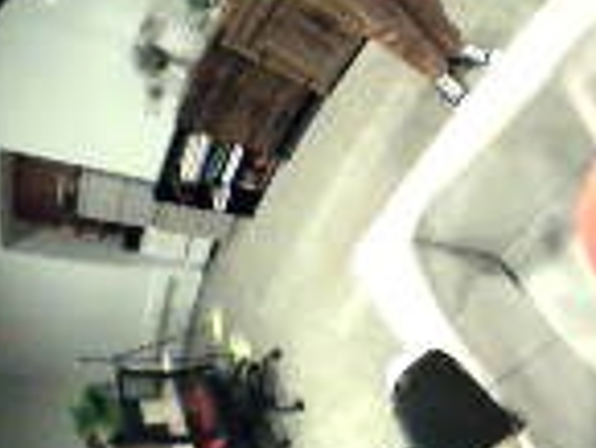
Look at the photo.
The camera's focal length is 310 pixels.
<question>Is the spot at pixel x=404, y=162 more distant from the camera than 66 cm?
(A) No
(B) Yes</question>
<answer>B</answer>
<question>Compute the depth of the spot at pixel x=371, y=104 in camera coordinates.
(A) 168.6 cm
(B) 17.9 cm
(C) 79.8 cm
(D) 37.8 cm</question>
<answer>A</answer>
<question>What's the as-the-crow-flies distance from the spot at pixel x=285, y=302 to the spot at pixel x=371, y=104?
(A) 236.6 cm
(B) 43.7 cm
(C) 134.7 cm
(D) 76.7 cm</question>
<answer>C</answer>
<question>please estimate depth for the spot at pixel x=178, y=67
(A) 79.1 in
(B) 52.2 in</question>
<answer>A</answer>
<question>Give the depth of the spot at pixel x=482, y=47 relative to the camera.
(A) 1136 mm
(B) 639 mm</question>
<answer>A</answer>
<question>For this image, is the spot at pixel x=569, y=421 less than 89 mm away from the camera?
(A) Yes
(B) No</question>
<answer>B</answer>
